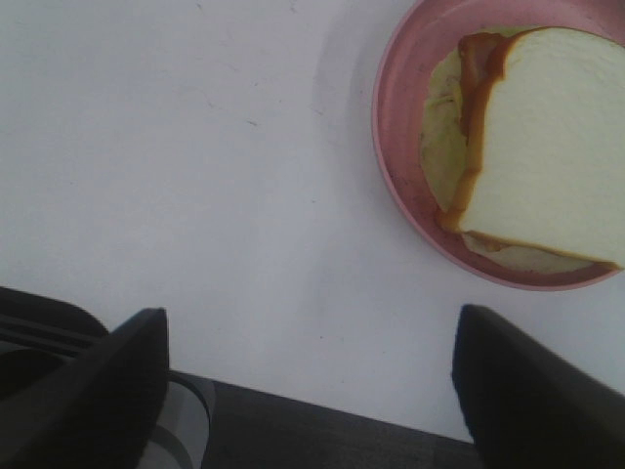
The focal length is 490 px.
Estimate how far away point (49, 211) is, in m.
0.30
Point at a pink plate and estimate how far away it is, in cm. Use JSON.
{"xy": [433, 26], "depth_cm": 32.1}
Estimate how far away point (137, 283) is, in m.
0.31
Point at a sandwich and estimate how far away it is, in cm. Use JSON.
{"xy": [523, 126], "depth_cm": 28.4}
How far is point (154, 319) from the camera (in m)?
0.11
